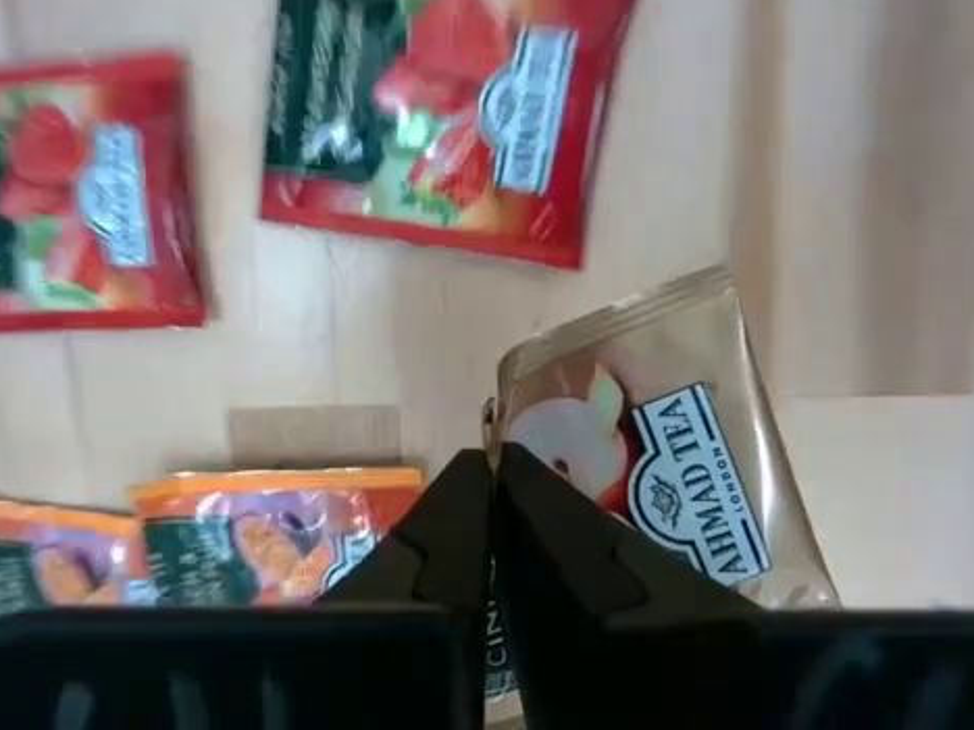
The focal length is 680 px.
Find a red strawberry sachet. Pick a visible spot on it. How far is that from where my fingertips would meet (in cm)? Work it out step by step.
Where the fingertips would meet: pixel (494, 480), depth ~ 11.0 cm
Red strawberry sachet: pixel (42, 144), depth ~ 16.0 cm
Ahead = object depth - fingertip depth = 16.0 - 11.0 = 5.0 cm
Right of the fingertips ~ -10.3 cm
Down from the fingertips ~ -7.1 cm
Distance = sqrt(ahead**2 + right**2 + down**2) = sqrt(5.0**2 + (-10.3)**2 + (-7.1)**2) = 13.5 cm
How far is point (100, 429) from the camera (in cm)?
18.2
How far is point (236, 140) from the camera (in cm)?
15.7
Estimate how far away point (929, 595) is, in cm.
16.0
